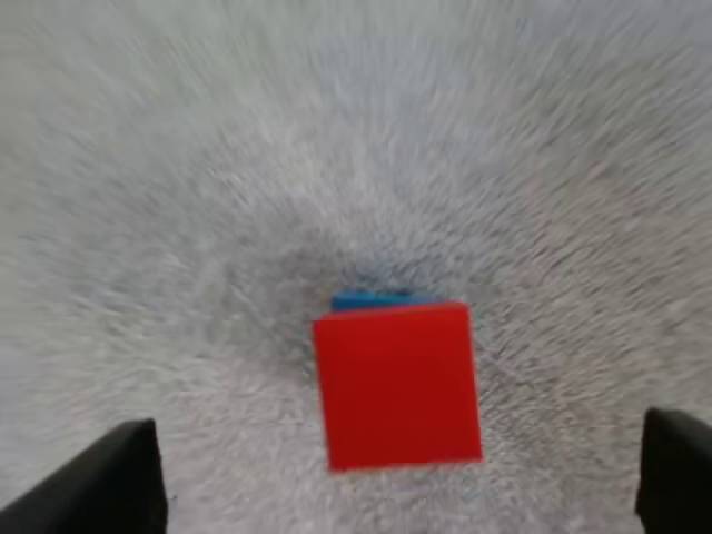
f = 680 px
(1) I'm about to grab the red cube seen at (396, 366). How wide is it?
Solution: 4.0 centimeters.
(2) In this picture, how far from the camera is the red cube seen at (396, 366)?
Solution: 17.8 centimeters.
